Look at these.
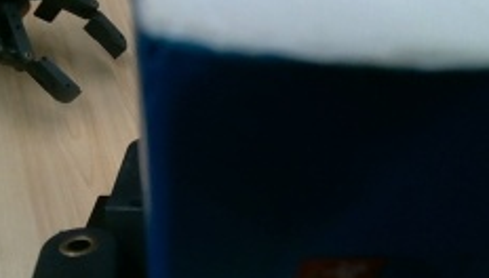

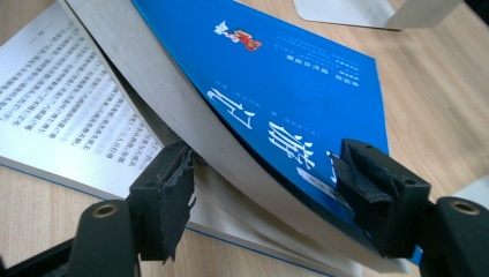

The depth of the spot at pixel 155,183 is 7 centimetres.
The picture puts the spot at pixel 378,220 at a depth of 7 centimetres.
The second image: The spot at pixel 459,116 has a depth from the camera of 24 centimetres.
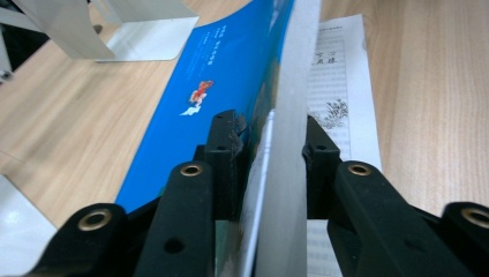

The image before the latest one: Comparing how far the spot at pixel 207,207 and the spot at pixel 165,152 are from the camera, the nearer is the spot at pixel 165,152.
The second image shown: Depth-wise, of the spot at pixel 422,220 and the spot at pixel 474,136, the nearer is the spot at pixel 422,220.
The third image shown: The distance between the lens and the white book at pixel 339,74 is 22 centimetres.
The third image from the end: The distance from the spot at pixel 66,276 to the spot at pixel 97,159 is 28 centimetres.
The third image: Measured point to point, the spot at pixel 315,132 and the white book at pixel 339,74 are 15 centimetres apart.
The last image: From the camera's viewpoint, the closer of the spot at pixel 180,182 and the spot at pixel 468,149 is the spot at pixel 180,182.
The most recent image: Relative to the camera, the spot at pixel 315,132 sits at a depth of 9 centimetres.
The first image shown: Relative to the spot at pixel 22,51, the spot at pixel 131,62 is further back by 10 centimetres.
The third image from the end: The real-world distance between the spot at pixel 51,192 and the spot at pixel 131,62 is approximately 16 centimetres.
